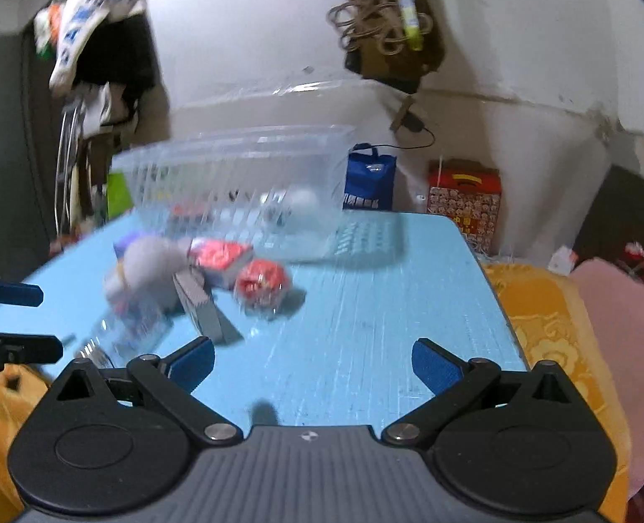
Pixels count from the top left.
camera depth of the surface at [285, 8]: 83.7 cm
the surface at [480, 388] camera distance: 7.0 cm
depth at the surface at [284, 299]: 26.6 cm
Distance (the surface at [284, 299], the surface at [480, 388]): 21.0 cm
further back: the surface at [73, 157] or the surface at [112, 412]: the surface at [73, 157]
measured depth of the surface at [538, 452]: 4.0 cm
